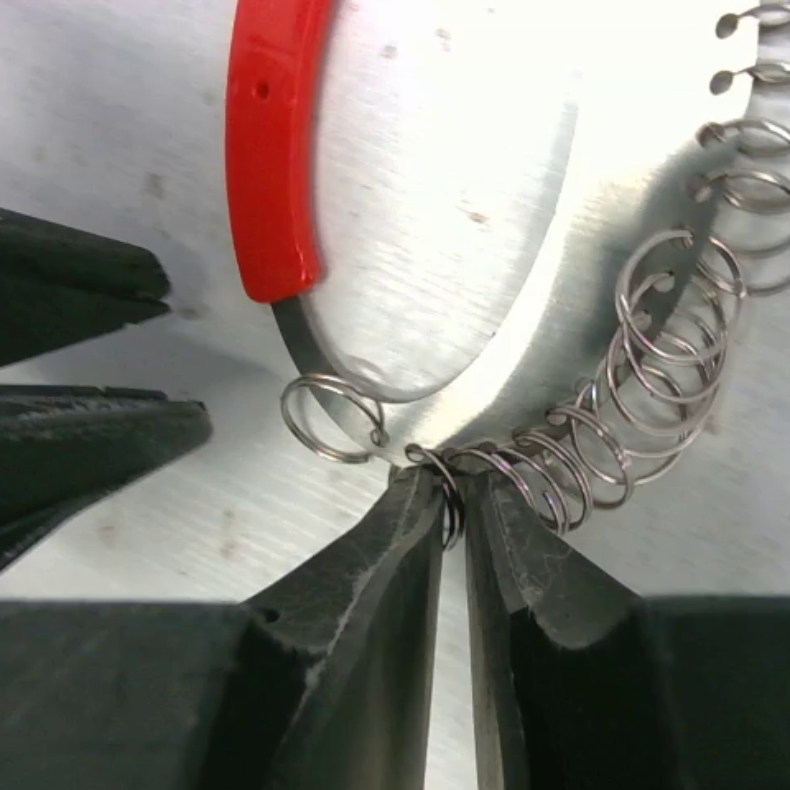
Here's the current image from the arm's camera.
the curved red segment located at x=264, y=204 forward offset from the jaw tips along the gripper's pointing direction (millimeters) = 38
required lateral move for the curved red segment located at x=264, y=204 = left
